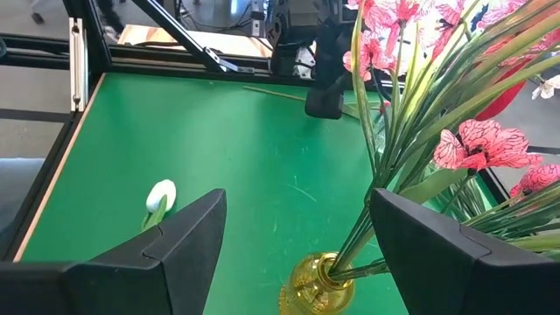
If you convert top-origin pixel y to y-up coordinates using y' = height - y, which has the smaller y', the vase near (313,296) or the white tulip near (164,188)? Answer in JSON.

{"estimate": "the vase"}

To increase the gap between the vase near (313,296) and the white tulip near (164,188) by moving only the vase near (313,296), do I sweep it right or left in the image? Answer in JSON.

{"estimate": "right"}

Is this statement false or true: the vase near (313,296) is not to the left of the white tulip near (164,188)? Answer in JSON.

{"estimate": "true"}

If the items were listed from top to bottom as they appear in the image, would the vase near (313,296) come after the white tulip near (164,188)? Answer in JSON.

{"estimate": "yes"}

